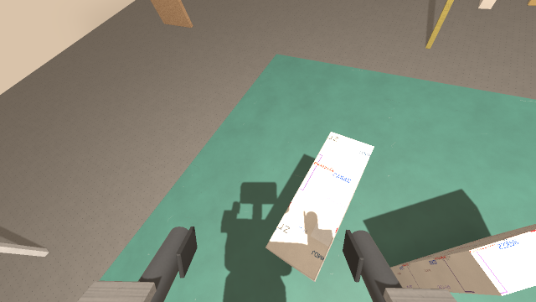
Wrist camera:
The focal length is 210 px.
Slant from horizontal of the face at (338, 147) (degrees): 0
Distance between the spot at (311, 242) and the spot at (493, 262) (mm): 131
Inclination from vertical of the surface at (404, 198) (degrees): 90
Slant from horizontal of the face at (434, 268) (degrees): 90
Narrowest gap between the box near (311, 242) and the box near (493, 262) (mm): 89
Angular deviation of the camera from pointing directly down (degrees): 34
